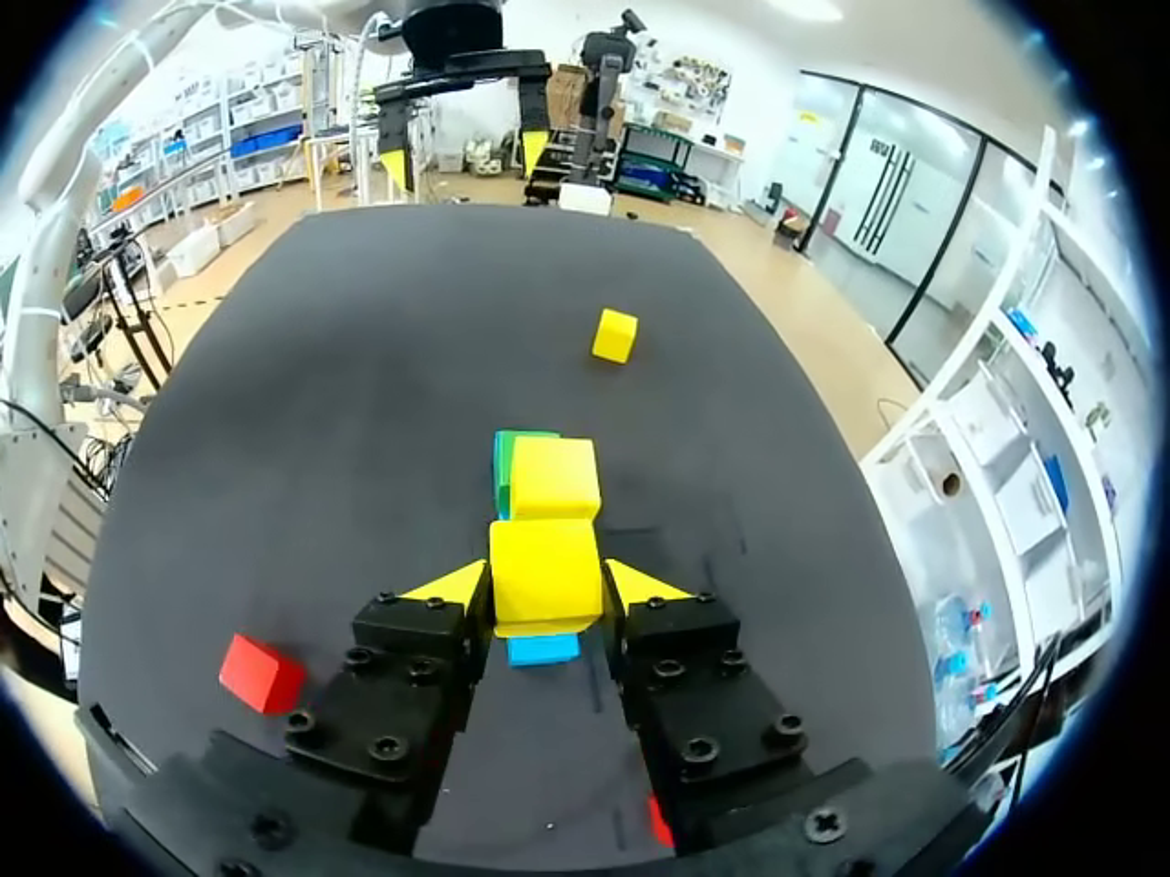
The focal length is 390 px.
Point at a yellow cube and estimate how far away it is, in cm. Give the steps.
Position in the image: (618, 327)
Opposite edges: (609, 358), (622, 312)
Size in pixels = sqrt((622 - 609)^2 + (358 - 312)^2) = 48 px
Real size ≈ 4.1 cm
Distance from the camera = focal length * real size / size in pixels = 390 * 4.1 / 48 = 33.3 cm
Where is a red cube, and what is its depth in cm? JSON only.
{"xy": [278, 675], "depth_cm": 11.1}
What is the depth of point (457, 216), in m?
0.487
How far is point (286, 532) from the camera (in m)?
0.181
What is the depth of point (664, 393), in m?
0.309
